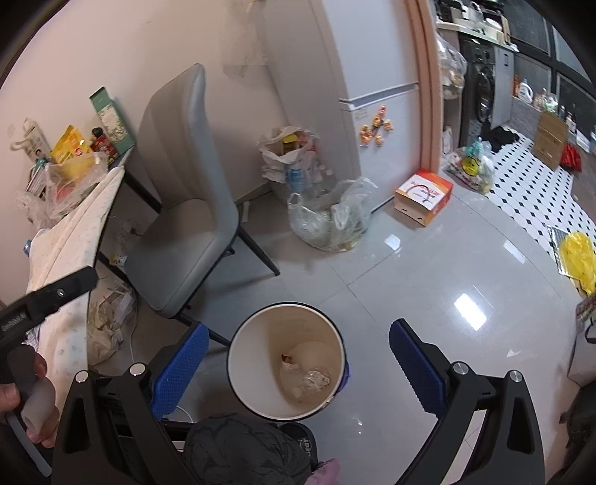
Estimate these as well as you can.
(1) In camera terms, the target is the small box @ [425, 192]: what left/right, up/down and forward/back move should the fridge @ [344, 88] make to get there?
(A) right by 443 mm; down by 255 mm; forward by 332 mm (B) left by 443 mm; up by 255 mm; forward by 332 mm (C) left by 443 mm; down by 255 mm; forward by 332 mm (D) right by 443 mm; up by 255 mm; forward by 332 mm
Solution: A
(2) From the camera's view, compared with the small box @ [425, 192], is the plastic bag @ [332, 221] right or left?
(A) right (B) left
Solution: B
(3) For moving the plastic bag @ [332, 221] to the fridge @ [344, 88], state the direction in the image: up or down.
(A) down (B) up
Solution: B
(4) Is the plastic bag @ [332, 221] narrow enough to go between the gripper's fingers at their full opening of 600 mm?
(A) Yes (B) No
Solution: A
